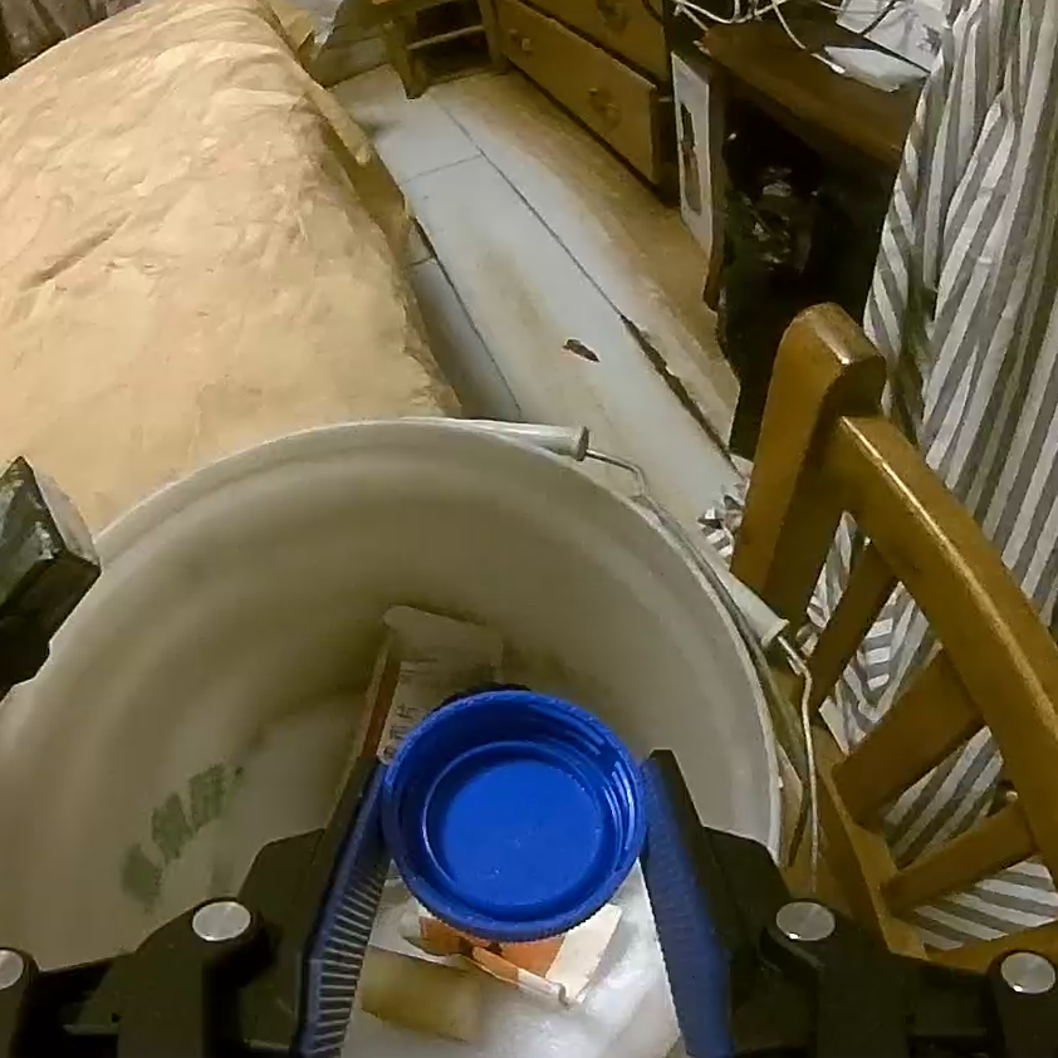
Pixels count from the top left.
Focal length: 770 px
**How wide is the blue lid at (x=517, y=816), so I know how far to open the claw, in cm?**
Somewhere near 3.9 cm.

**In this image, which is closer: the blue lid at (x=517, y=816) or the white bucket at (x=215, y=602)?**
It looks like the blue lid is nearer.

